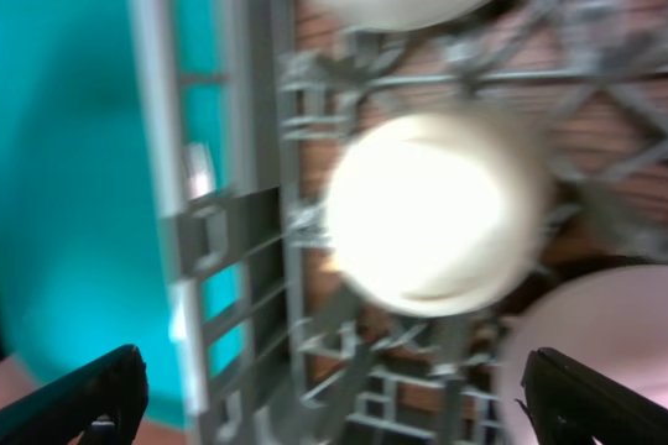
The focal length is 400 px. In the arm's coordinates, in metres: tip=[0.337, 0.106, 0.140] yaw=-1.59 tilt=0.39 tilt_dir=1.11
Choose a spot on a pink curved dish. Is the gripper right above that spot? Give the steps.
Pink curved dish: at (640, 319)
Where the gripper would land: (425, 223)
Gap right in the picture ≈ 0.081 m
Gap up in the picture ≈ -0.006 m
Picture right, in the arm's axes = (cos(yaw), sin(yaw)) = (cos(-1.59), sin(-1.59)) = (-0.019, -1.000)
Picture up, in the arm's axes = (-sin(yaw), cos(yaw)) = (1.000, -0.019)
Move = gap right · picture right + gap up · picture up = 0.081 · (-0.019, -1.000) + (-0.006) · (1.000, -0.019) = (-0.008, -0.081) m
Target = tip + move = (0.337, 0.106) + (-0.008, -0.081) = (0.329, 0.025) m
Length of the move = √((-0.008)² + (-0.081)²) = 0.081 m
Lined up (within 0.02 m)? 0.081 ≥ 0.02, so no
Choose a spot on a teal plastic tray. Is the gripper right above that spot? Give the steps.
Teal plastic tray: at (40, 66)
Where the gripper would land: (425, 223)
Gap right in the picture ≈ -0.300 m
Gap up in the picture ≈ 0.093 m
Picture right, in the arm's axes = (cos(yaw), sin(yaw)) = (cos(-1.59), sin(-1.59)) = (-0.019, -1.000)
Picture up, in the arm's axes = (-sin(yaw), cos(yaw)) = (1.000, -0.019)
Move = gap right · picture right + gap up · picture up = -0.300 · (-0.019, -1.000) + 0.093 · (1.000, -0.019) = (0.099, 0.298) m
Target = tip + move = (0.337, 0.106) + (0.099, 0.298) = (0.436, 0.404) m
Length of the move = √(0.099² + 0.298²) = 0.314 m
Lined up (within 0.02 m)? 0.314 ≥ 0.02, so no
